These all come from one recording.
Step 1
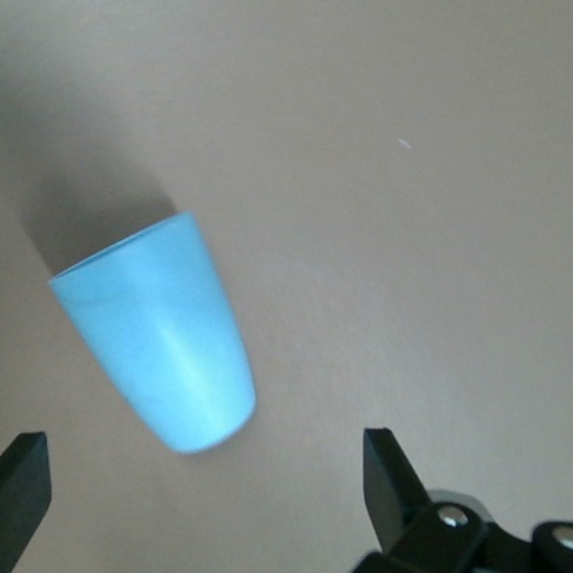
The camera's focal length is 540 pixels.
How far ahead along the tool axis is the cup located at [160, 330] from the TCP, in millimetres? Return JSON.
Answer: {"value_mm": 86}
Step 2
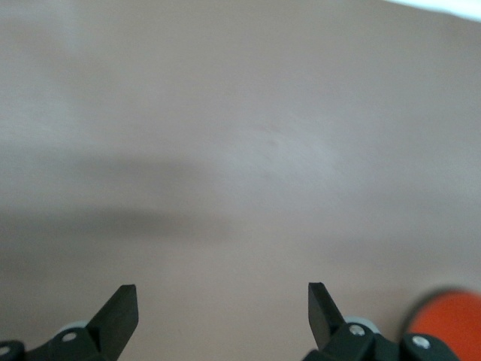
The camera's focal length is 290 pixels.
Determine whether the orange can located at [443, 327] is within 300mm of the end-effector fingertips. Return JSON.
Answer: {"value": false}
